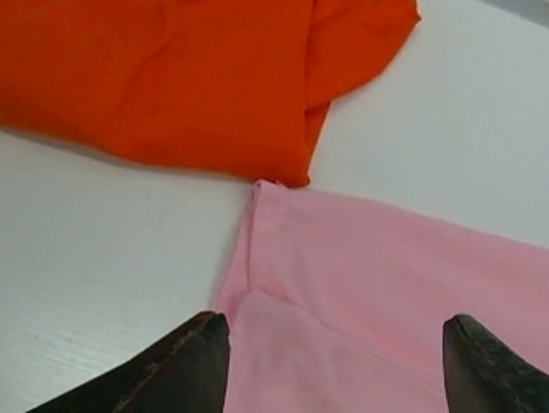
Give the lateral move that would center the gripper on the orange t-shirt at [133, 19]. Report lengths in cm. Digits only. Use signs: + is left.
13.5
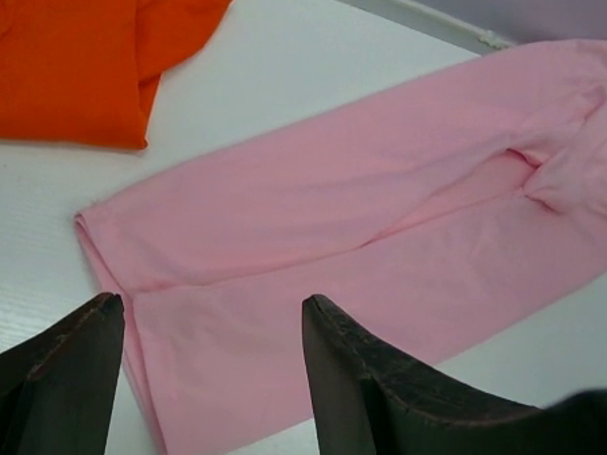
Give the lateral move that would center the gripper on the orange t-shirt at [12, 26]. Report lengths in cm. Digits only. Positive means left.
14.7
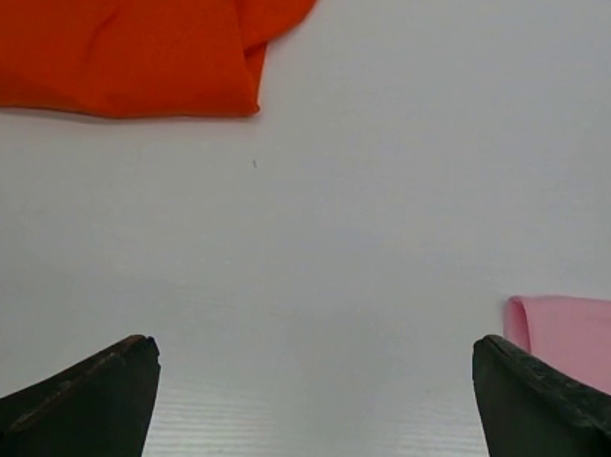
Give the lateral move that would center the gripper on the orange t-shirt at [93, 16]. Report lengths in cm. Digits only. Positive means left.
16.5
